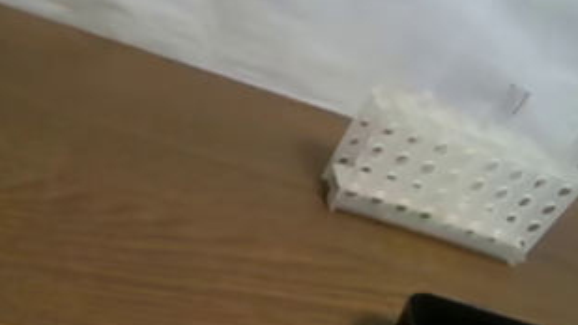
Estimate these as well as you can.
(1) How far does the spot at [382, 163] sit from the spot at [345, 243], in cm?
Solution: 6.8 cm
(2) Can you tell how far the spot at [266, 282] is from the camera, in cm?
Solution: 39.0 cm
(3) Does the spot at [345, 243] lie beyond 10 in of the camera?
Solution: yes
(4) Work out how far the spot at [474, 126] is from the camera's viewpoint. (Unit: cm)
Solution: 51.1 cm
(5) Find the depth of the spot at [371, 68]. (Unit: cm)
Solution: 65.2 cm
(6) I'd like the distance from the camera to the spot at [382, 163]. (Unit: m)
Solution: 0.484 m
